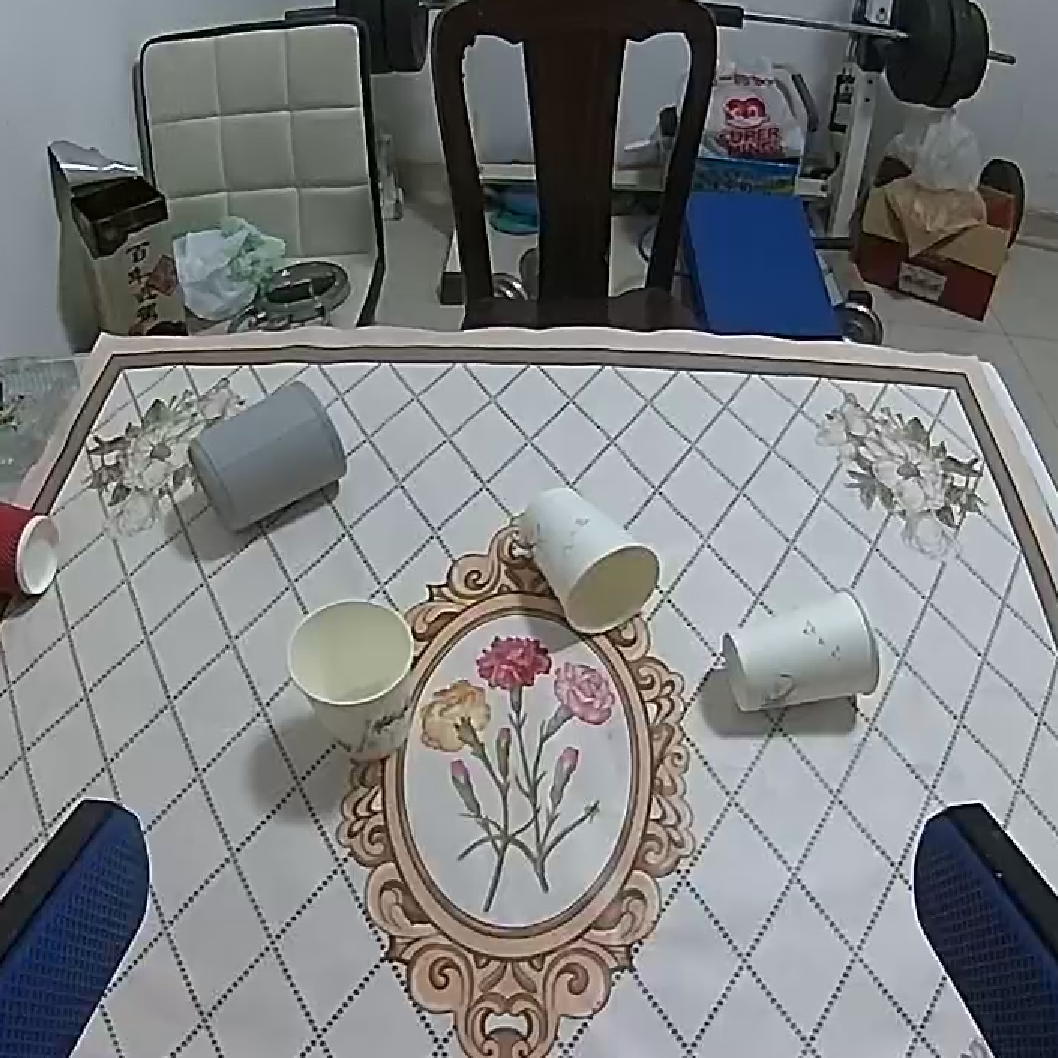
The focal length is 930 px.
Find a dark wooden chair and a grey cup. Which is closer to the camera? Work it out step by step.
Dark wooden chair: pixel (575, 128), depth ≈ 131.7 cm
Grey cup: pixel (267, 458), depth ≈ 67.1 cm
Compare the depths: 67.1 < 131.7
Answer: grey cup
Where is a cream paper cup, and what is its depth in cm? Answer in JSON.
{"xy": [357, 676], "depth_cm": 54.9}
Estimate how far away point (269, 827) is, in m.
0.55
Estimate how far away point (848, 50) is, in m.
2.16
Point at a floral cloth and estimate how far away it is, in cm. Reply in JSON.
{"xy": [538, 968], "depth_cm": 48.9}
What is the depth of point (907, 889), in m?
0.51
